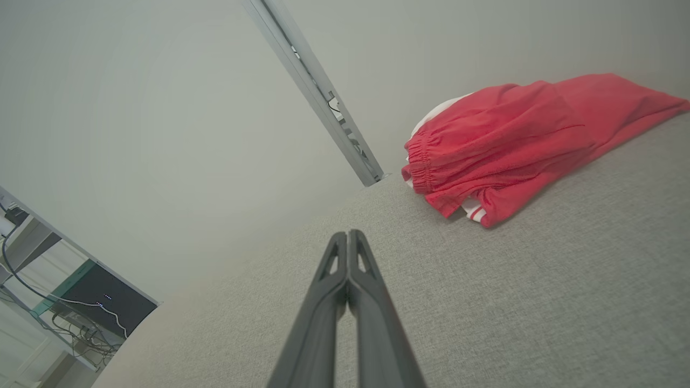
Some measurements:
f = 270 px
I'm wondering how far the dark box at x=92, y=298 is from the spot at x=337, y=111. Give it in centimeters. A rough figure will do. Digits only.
156

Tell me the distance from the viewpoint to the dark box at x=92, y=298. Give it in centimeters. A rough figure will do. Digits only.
130

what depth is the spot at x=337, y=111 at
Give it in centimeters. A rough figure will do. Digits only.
66

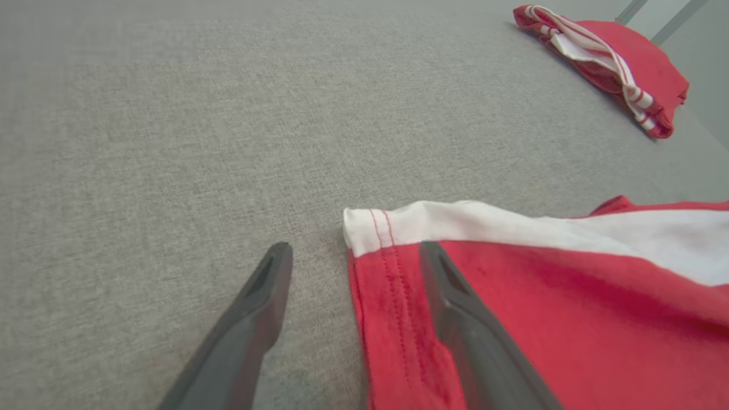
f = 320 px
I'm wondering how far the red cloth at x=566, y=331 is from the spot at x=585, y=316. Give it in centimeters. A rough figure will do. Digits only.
1

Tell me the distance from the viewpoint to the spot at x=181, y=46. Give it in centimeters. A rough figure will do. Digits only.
18

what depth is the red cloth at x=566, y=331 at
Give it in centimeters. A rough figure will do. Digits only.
13

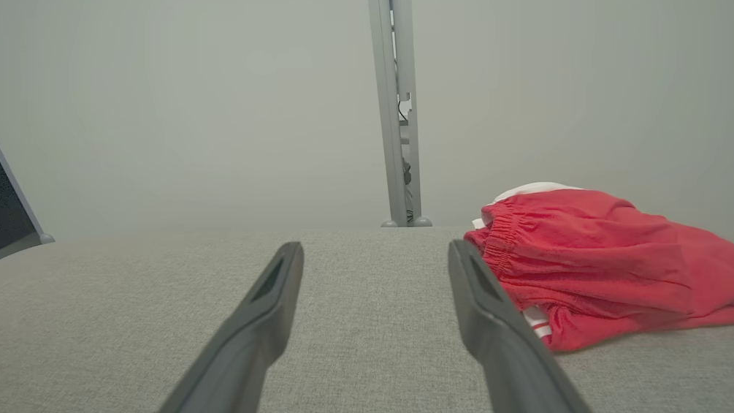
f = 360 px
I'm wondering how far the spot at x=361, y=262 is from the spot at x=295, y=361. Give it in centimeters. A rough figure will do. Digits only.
14

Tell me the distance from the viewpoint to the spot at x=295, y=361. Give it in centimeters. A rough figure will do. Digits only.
26

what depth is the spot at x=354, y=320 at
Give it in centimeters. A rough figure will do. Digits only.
30

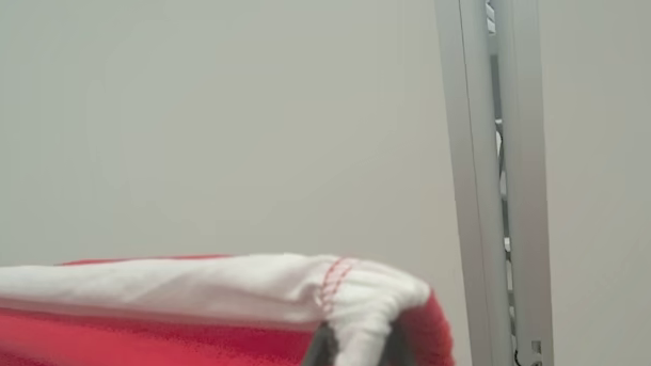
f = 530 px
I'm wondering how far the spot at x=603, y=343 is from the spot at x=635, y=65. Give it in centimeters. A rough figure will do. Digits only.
21

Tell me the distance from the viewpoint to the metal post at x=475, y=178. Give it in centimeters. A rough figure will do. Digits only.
44

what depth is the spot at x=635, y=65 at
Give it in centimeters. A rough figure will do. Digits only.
38

